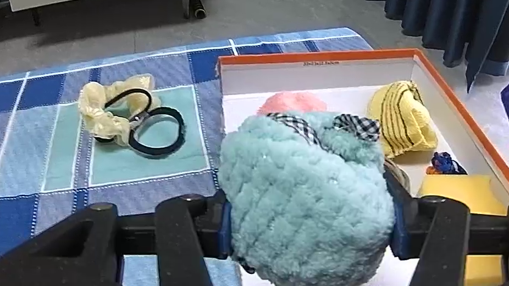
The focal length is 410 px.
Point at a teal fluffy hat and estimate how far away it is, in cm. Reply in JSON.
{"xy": [313, 208], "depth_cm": 9.7}
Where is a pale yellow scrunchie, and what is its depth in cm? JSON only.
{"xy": [407, 128], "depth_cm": 35.4}
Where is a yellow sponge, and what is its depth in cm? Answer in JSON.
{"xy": [483, 272], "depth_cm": 23.9}
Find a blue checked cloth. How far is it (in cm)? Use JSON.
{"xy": [13, 163], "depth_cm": 32.5}
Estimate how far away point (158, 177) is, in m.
0.341
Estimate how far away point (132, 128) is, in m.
0.370
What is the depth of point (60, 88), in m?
0.432
